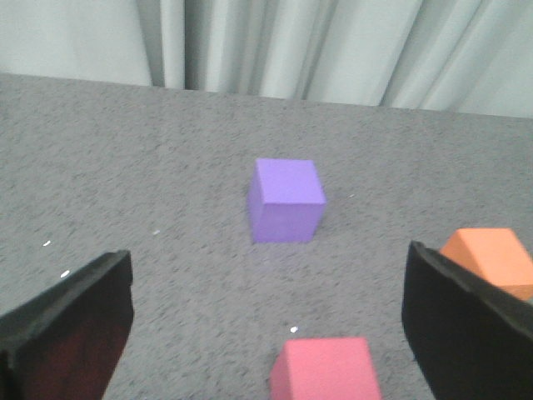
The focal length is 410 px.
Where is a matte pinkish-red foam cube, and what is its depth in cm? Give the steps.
Position in the image: (331, 368)
Edge pixels: (272, 368), (373, 368)
Size in the image = 373 - 272 = 101 px
Physical size ≈ 7.3 cm
Depth = focal length × physical size / size in the image = 410 × 7.3 / 101 = 29.6 cm
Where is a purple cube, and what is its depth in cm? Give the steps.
Position in the image: (286, 196)
Edge pixels: (286, 159), (286, 241)
Size in the image = 241 - 159 = 82 px
Physical size ≈ 8.3 cm
Depth = focal length × physical size / size in the image = 410 × 8.3 / 82 = 41.5 cm
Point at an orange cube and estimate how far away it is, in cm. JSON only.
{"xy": [491, 253], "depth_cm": 37.4}
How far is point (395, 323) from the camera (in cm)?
37.3
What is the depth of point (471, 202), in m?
0.517
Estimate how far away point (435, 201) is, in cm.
50.6
